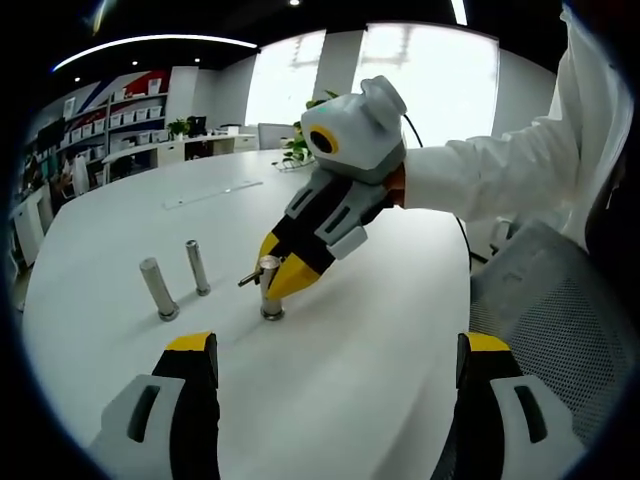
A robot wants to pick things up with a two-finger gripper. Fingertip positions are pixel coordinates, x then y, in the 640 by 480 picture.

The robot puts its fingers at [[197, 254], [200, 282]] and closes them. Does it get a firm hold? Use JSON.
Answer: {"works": true}

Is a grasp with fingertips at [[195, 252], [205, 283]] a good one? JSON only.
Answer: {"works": true}

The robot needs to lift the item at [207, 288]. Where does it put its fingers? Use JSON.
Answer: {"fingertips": [[183, 267], [210, 263]]}

